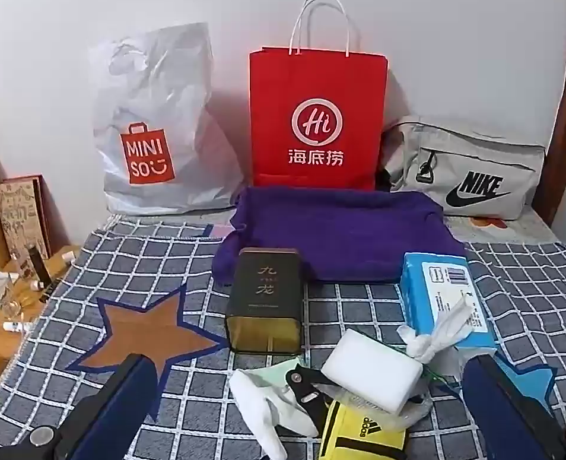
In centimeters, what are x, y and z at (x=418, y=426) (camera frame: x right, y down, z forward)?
(13.3, 19.6, 30.8)

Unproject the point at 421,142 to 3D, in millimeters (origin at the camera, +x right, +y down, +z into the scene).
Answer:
(252, -164, 625)

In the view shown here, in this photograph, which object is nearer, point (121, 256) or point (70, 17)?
point (121, 256)

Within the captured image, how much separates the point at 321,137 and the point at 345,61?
14.0cm

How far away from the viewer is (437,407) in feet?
1.06

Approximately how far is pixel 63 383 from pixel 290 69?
549 millimetres

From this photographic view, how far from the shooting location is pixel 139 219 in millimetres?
617

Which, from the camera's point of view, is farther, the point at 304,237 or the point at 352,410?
the point at 304,237

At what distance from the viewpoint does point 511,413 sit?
69mm

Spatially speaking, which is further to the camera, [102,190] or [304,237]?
[102,190]

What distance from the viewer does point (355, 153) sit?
24.72 inches

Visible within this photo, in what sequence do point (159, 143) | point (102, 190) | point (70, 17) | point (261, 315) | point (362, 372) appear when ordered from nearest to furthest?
1. point (362, 372)
2. point (261, 315)
3. point (159, 143)
4. point (70, 17)
5. point (102, 190)

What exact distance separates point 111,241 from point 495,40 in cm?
84.4

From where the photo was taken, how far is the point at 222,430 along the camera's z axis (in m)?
0.31

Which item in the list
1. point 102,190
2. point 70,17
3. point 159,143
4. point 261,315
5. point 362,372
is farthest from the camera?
point 102,190

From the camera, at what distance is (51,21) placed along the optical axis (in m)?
0.57

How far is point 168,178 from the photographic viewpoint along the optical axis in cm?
57.0

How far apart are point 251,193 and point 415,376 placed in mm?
438

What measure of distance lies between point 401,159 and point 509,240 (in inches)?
10.27

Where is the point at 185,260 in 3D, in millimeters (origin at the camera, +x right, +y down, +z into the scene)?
(-146, 44, 531)

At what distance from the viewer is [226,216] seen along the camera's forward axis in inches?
25.07

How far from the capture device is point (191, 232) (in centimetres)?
59.2

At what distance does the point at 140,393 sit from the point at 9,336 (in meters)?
0.74
